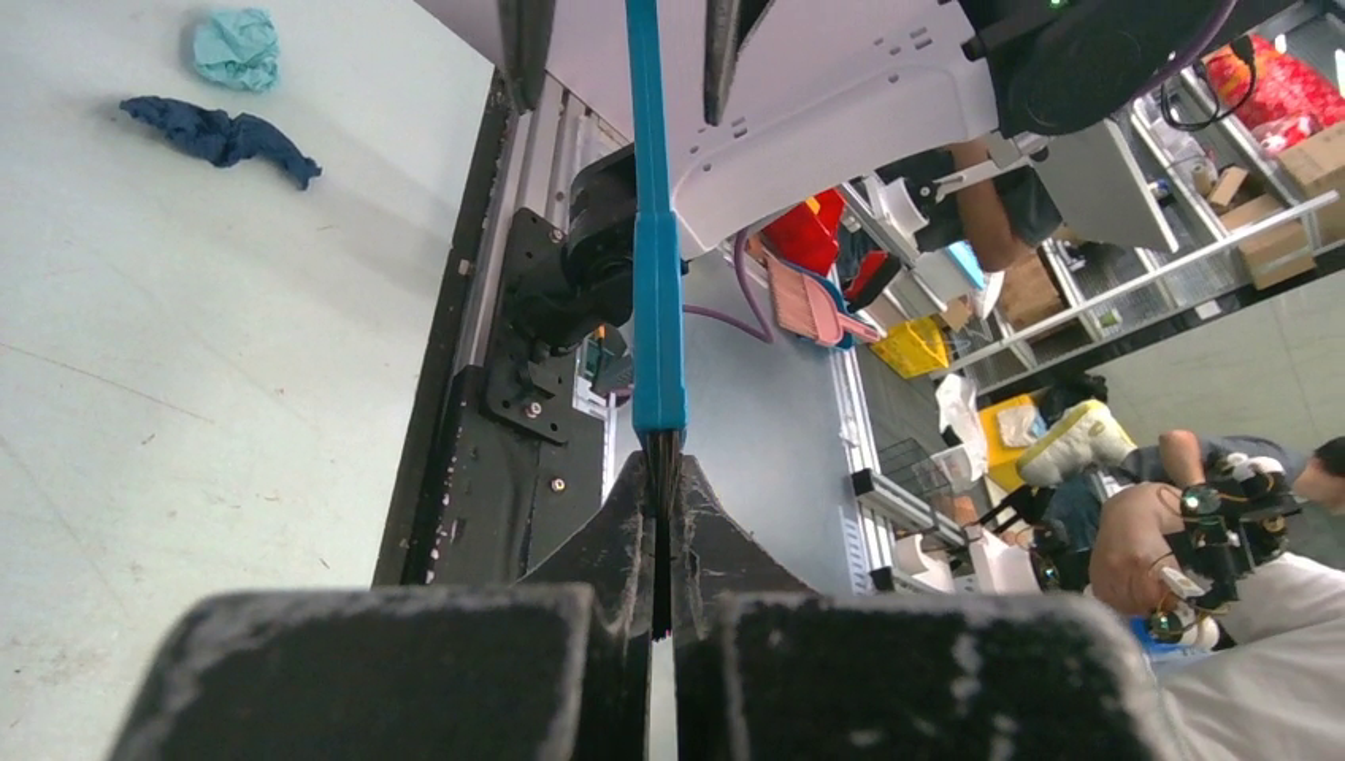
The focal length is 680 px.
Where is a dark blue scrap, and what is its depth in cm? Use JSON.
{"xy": [211, 135], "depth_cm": 37.3}
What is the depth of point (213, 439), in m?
0.321
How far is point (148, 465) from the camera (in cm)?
29.7
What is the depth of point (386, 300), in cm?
43.1
